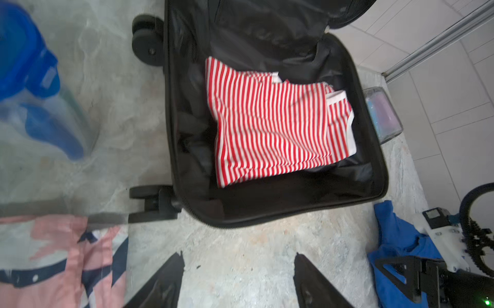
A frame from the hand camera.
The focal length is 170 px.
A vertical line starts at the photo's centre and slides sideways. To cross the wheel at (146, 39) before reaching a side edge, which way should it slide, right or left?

left

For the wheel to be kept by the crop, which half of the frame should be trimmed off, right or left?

right

